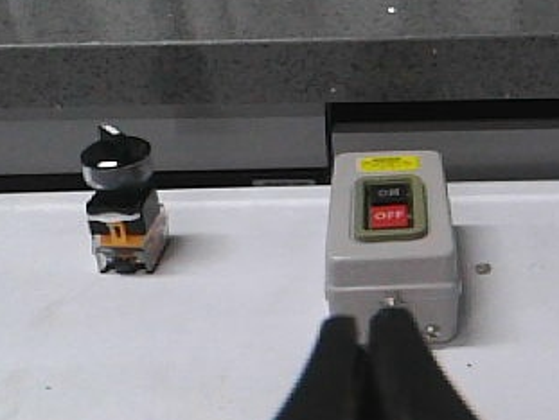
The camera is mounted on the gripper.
| sensor-to-spot at pixel 549,210 distance | 49.7 cm. |
| distance from the spot at pixel 155,243 to the spot at pixel 72,295 | 4.8 cm. |
| the spot at pixel 205,221 depth from viewpoint | 51.9 cm. |
